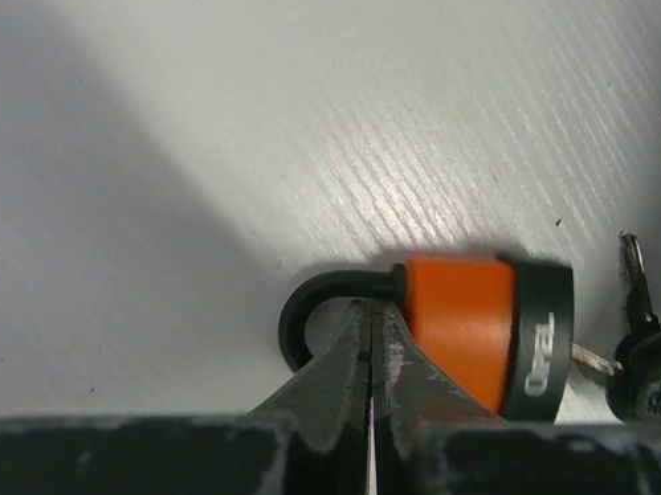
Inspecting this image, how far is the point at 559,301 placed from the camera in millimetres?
137

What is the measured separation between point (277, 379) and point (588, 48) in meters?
0.12

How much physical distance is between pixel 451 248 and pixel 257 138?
0.192 ft

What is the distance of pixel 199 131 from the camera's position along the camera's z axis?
13.8cm

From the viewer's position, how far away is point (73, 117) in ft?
0.43

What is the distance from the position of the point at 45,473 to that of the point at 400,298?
0.363ft

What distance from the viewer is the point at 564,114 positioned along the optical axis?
154mm

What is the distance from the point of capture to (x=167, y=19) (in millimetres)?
133

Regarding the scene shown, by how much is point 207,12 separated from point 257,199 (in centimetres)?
4.5

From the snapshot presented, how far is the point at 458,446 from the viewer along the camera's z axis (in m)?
0.03

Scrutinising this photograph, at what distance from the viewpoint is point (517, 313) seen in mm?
135

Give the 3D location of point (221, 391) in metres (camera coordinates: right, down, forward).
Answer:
(-0.027, 0.036, 0.148)

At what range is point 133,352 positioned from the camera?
0.468ft

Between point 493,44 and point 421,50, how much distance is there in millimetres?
20

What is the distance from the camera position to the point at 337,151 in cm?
14.4

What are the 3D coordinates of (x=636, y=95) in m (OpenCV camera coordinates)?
(0.089, -0.044, 0.157)

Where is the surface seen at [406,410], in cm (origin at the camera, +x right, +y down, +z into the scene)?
(1.1, 2.3, 8.0)

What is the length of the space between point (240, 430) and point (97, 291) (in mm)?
116

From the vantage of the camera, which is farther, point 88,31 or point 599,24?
point 599,24
